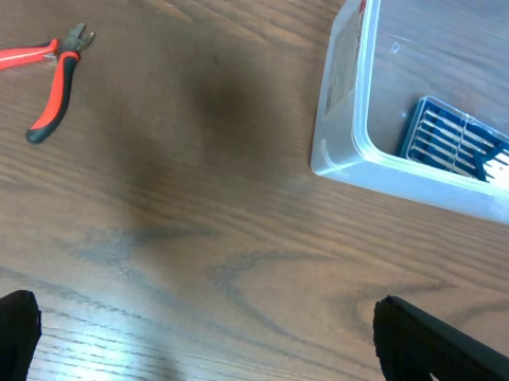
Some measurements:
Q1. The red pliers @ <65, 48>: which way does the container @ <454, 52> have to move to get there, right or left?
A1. left

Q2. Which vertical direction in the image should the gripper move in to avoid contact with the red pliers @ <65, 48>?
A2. down

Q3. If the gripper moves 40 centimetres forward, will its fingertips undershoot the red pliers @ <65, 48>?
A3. No

